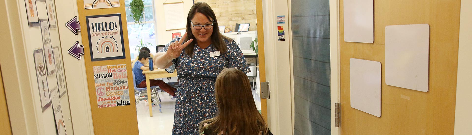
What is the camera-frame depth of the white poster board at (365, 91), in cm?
126.2
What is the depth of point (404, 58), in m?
1.037
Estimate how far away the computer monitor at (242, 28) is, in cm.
769.9
